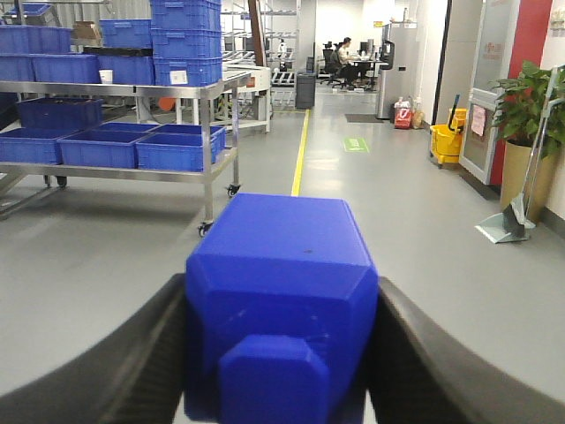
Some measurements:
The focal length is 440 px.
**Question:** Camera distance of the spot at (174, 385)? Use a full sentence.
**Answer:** The spot at (174, 385) appears at a camera distance of 9.3 cm.

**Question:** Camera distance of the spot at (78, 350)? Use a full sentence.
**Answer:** The spot at (78, 350) appears at a camera distance of 165.9 cm.

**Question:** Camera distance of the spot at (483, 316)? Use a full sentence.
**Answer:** The spot at (483, 316) appears at a camera distance of 191.8 cm.

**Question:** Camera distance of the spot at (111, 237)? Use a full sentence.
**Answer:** The spot at (111, 237) appears at a camera distance of 259.7 cm.

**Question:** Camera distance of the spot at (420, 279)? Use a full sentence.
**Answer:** The spot at (420, 279) appears at a camera distance of 220.8 cm.

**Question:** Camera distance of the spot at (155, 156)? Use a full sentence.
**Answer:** The spot at (155, 156) appears at a camera distance of 256.8 cm.

